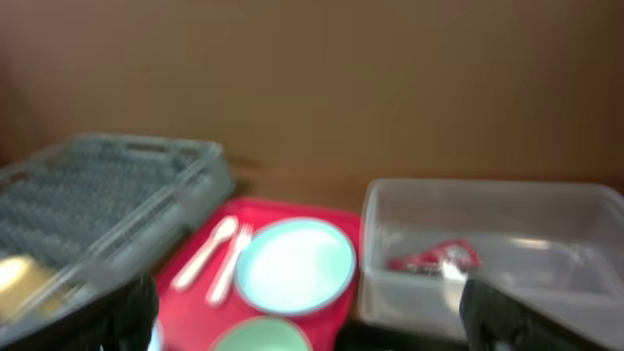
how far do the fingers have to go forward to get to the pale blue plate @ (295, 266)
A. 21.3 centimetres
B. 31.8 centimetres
B
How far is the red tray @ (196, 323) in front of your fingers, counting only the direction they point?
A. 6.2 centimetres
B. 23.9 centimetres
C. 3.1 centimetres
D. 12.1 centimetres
B
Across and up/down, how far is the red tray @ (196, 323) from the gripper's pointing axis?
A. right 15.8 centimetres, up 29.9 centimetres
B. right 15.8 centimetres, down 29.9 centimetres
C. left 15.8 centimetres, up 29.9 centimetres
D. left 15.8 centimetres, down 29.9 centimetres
D
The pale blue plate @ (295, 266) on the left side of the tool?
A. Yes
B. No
A
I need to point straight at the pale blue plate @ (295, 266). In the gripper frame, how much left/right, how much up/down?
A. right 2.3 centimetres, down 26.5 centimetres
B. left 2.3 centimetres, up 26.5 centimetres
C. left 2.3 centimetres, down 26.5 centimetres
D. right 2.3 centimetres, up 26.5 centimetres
C
